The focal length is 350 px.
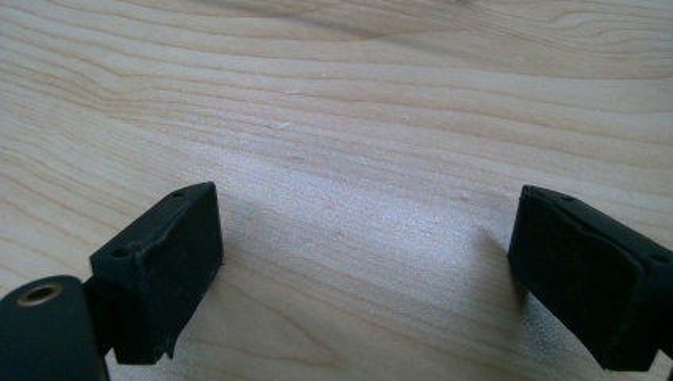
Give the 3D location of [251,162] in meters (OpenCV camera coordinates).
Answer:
(-0.028, -0.009, 0.114)

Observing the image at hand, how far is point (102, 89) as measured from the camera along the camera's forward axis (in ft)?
0.422

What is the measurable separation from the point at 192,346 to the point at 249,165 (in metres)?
0.055

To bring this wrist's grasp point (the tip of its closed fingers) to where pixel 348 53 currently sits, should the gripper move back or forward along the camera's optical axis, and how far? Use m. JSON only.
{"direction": "forward", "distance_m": 0.024}

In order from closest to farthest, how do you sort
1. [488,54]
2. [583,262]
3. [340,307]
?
1. [583,262]
2. [340,307]
3. [488,54]

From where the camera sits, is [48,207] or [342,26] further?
[342,26]

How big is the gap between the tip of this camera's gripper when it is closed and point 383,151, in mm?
21

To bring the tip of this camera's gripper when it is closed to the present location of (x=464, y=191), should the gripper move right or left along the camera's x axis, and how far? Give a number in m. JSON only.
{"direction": "right", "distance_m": 0.032}

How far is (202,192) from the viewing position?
81 millimetres

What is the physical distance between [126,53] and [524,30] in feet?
0.533

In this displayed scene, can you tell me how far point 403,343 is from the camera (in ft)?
0.296

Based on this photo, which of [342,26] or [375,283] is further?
[342,26]

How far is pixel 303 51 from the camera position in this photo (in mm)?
137

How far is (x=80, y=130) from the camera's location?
12.1 centimetres

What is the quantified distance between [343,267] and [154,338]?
0.051m

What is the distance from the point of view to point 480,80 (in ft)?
0.426

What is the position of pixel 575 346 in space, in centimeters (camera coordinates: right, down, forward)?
(6.3, 4.1, 9.0)

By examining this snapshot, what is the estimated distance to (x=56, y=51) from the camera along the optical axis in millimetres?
137

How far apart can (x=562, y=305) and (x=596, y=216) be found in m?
0.020

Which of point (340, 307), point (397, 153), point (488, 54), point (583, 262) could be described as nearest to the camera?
point (583, 262)

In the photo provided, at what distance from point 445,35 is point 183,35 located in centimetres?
10.7

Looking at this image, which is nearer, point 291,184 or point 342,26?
point 291,184

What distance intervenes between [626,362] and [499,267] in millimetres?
38

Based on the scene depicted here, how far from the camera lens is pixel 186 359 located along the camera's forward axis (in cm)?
8.9

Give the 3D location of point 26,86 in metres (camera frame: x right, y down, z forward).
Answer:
(-0.117, -0.039, 0.130)

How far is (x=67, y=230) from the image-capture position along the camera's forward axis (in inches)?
4.11

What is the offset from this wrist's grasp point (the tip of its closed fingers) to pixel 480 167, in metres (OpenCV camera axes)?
(0.039, -0.014, 0.001)
